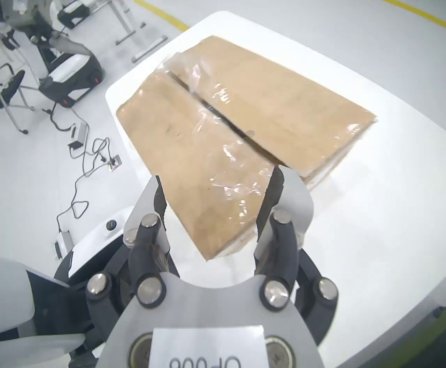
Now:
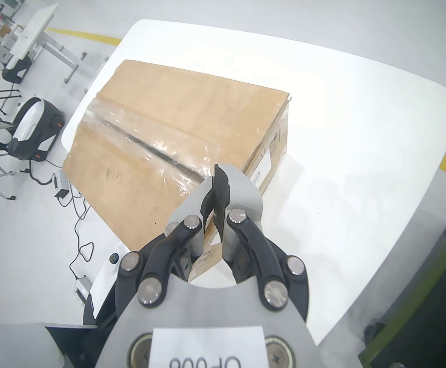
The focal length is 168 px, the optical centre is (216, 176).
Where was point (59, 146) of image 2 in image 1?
[88, 100]
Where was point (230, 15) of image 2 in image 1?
[295, 38]
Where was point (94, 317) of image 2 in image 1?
[69, 275]
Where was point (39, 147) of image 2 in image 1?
[69, 94]
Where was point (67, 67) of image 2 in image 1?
[123, 30]
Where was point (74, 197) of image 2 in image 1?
[85, 152]
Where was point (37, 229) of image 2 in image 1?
[38, 169]
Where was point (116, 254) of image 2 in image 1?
[114, 222]
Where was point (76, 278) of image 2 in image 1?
[59, 230]
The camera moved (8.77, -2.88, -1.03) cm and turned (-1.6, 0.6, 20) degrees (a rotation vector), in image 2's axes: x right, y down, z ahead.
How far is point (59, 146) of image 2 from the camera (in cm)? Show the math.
In image 1: (88, 100)
Lens distortion: too large to triangulate
Depth by eye ≈ 178.0 cm
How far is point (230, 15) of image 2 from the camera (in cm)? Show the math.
In image 1: (295, 38)
Lens distortion: too large to triangulate
Depth by eye ≈ 127.8 cm
